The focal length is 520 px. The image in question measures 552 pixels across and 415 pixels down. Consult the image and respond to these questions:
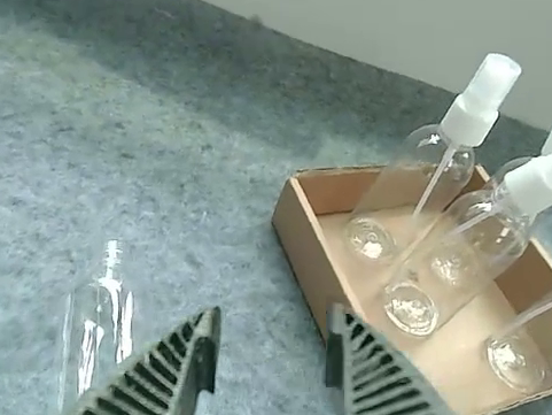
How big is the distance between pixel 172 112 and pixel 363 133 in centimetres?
15.3

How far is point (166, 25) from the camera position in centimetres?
42.4

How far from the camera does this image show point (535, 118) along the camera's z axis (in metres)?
0.519

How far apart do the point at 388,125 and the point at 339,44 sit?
0.104 m

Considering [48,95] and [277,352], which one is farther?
[48,95]

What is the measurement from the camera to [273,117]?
0.396m

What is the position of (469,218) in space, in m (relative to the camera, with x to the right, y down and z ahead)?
(0.096, 0.006, 0.259)

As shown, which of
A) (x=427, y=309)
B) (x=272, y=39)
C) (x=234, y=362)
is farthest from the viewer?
(x=272, y=39)

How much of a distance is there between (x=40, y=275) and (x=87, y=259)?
2.4 cm

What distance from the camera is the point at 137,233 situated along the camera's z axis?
292mm

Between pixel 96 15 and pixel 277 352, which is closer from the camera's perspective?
pixel 277 352

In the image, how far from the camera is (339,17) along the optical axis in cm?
47.2

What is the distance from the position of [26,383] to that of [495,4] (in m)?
0.441

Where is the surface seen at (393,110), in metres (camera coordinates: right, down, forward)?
(0.101, -0.083, 0.452)

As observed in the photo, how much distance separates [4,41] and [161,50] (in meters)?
0.108

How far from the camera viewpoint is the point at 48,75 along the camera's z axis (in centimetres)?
34.8

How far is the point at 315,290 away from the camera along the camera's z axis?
287mm

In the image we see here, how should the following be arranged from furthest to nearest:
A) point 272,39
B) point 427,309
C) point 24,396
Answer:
point 272,39, point 427,309, point 24,396

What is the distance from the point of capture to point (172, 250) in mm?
293

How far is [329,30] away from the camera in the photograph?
1.578ft

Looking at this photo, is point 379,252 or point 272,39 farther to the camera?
point 272,39

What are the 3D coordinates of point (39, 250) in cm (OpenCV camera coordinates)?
(-12.3, 2.2, 26.7)

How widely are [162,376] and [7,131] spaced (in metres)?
0.261
